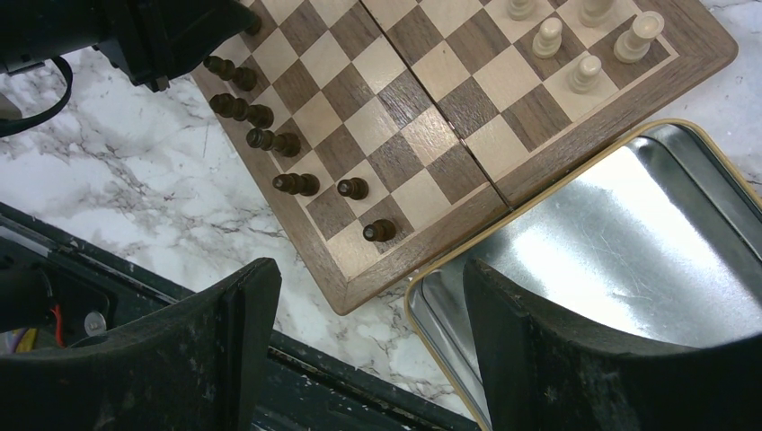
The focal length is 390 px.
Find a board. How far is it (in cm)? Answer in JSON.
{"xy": [342, 93], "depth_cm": 27.6}
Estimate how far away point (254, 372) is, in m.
0.121
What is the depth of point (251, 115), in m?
0.275
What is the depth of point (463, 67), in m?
0.249
